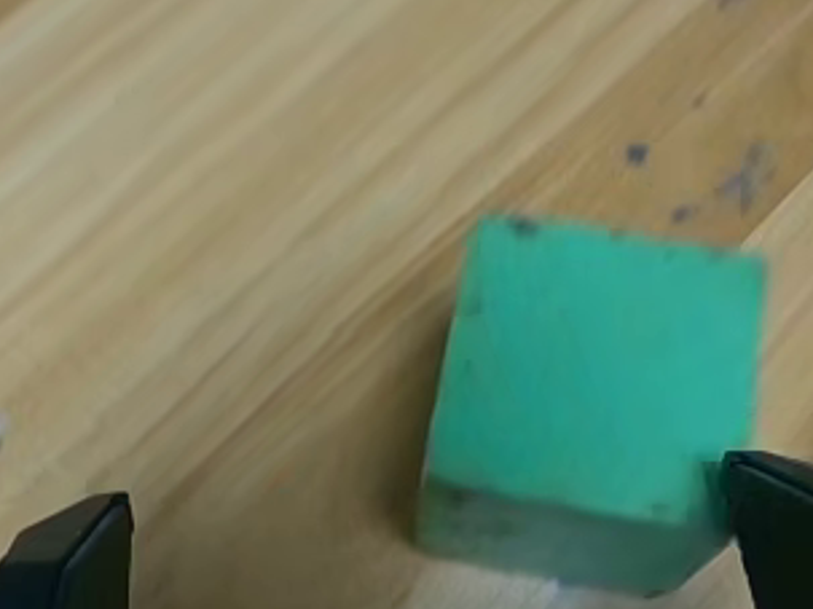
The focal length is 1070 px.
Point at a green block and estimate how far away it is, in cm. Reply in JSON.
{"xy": [597, 393], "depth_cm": 13.2}
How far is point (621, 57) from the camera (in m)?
0.198
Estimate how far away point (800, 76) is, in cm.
19.4
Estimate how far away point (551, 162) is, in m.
0.192
